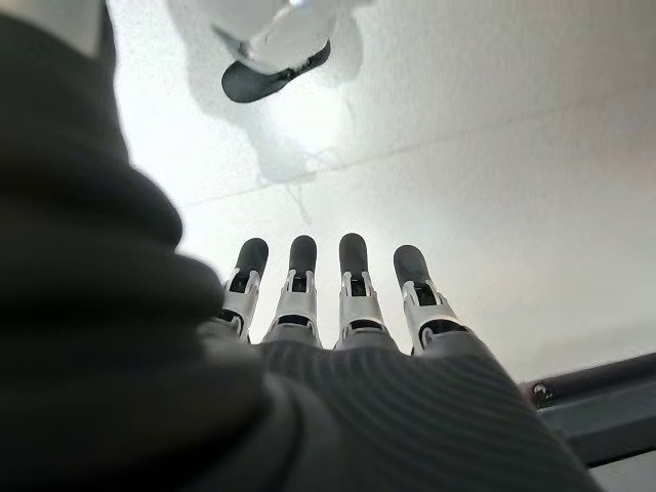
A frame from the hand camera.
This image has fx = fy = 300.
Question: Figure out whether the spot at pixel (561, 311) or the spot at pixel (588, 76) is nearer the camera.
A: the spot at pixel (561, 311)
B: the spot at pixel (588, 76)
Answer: B

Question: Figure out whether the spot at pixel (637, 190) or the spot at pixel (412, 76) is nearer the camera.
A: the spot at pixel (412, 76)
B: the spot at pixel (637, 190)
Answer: A

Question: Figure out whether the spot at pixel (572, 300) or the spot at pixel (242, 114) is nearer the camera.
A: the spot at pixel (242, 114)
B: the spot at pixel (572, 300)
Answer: A

